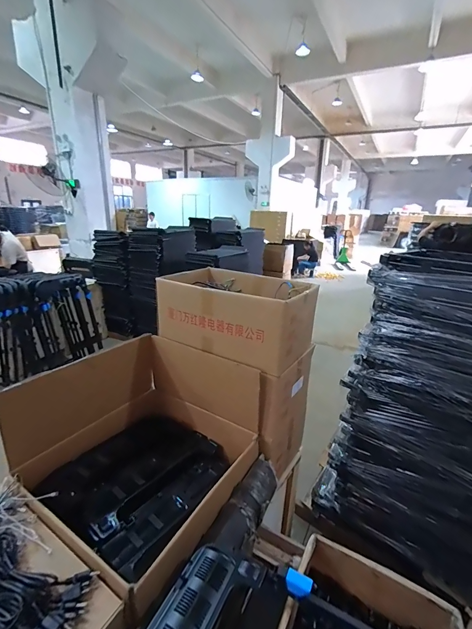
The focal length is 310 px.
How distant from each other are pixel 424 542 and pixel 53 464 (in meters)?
1.702

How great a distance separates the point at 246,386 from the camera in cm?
106.5

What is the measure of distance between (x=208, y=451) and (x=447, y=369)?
3.241 ft

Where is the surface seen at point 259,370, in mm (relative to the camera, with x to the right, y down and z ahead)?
(77, 186, 1020)

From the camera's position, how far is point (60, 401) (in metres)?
1.010

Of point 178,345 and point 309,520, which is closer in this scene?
point 178,345

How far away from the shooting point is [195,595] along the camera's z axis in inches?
25.62

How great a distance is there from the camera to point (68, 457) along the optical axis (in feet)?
3.493

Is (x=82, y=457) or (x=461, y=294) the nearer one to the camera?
(x=82, y=457)

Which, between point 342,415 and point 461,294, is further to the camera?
point 342,415

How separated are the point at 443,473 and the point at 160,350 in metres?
1.302

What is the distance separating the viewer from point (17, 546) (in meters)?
0.740

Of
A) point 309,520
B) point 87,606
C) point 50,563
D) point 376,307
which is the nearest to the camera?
point 87,606

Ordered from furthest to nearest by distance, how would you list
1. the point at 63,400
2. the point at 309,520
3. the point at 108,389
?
1. the point at 309,520
2. the point at 108,389
3. the point at 63,400

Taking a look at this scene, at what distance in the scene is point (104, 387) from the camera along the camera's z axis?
1.137 metres

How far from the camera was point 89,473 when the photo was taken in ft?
3.283

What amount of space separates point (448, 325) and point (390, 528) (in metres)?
1.122

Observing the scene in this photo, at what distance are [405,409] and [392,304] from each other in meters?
0.448

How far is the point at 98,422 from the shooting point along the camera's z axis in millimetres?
1146

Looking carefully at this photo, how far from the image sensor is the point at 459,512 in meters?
1.237

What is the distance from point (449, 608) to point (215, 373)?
84.8 centimetres

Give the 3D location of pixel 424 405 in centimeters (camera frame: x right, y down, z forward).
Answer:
(77.7, 37.4, 126.1)

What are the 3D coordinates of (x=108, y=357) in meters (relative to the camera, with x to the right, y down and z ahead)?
(-0.463, 0.155, 1.105)
